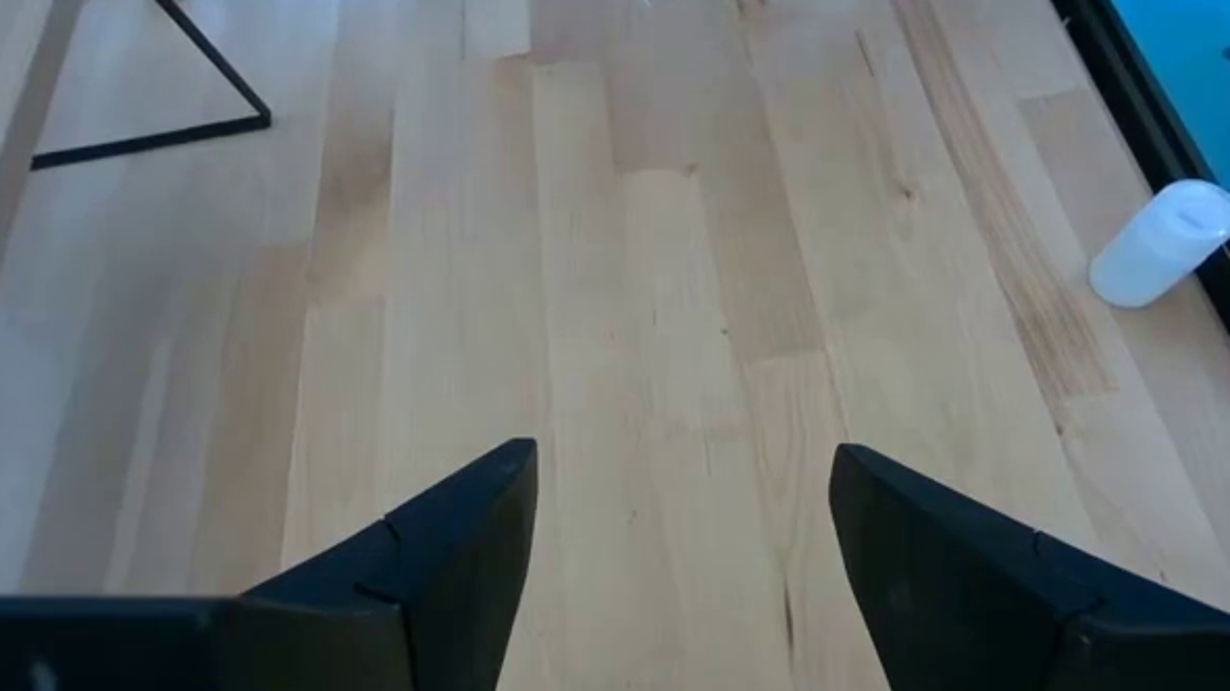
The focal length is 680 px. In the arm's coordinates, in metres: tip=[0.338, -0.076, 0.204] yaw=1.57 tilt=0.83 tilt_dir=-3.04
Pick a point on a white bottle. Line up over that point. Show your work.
White bottle: at (1187, 219)
Spot straight below the gripper: (703, 620)
Gap right in the image ~ 0.213 m
Gap up in the image ~ 0.149 m
Image right, in the arm's axes = (cos(yaw), sin(yaw)) = (cos(1.57), sin(1.57)) = (0.001, 1.000)
Image up, in the arm's axes = (-sin(yaw), cos(yaw)) = (-1.000, 0.001)
Move = gap right * image right + gap up * image up = 0.213 * (0.001, 1.000) + 0.149 * (-1.000, 0.001) = (-0.149, 0.213) m
Goal = tip + move = (0.338, -0.076) + (-0.149, 0.213) = (0.189, 0.137) m
Distance to move = sqrt((-0.149)**2 + 0.213**2) = 0.260 m
Lined up to begin with (within 0.02 m)? 0.260 >= 0.02, so no
